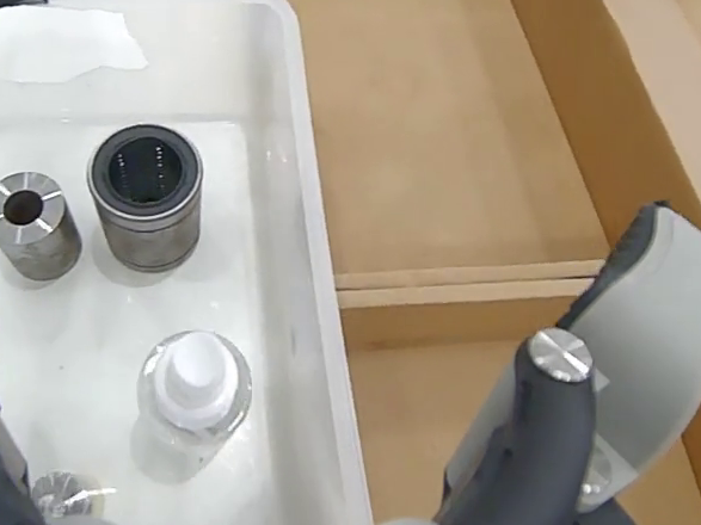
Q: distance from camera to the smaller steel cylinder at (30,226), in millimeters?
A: 264 millimeters
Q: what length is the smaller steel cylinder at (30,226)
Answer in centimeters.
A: 5.9 centimeters
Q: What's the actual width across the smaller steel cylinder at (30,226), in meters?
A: 0.037 meters
